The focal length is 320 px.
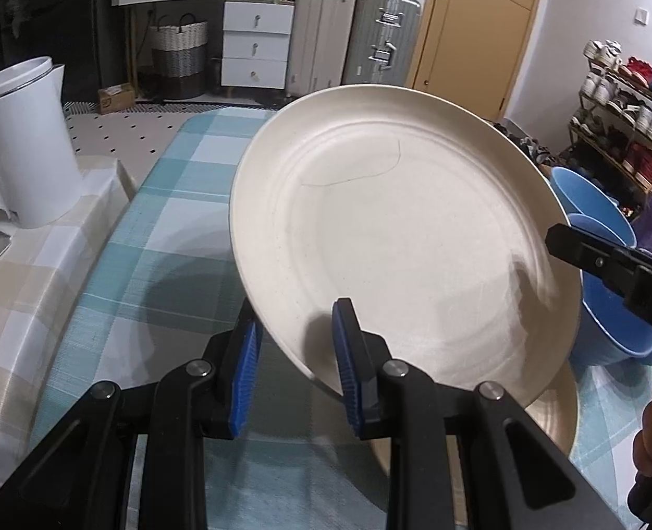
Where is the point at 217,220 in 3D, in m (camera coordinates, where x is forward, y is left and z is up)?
(0.339, 0.120, 0.048)

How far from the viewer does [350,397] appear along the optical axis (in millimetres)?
79

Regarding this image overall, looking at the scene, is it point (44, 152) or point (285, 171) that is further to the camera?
point (44, 152)

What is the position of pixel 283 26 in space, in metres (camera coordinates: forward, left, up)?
(1.414, 0.210, 1.316)

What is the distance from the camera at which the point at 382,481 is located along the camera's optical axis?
0.636ft

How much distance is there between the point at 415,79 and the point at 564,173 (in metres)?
2.193

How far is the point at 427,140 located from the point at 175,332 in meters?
0.242

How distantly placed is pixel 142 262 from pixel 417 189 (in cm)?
25.9

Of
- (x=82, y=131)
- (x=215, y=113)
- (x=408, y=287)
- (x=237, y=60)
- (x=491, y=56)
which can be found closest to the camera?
(x=408, y=287)

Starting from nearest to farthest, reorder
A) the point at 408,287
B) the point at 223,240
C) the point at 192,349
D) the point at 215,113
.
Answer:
the point at 408,287
the point at 192,349
the point at 223,240
the point at 215,113

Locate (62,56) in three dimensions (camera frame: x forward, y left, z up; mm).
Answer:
(1257, 1789, 1367)

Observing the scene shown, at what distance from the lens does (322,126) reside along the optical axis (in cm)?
17.9

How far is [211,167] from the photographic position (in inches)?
16.05

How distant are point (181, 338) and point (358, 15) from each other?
185.6cm

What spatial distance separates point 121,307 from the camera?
24.1 centimetres

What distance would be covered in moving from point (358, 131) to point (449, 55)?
2551 mm

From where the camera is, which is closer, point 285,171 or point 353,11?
point 285,171

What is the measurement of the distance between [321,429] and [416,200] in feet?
0.564

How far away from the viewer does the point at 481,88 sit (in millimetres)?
2171

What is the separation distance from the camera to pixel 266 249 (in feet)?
0.472

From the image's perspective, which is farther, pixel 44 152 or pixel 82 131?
pixel 82 131

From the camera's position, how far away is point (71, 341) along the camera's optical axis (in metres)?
0.204

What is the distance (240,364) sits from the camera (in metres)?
0.081
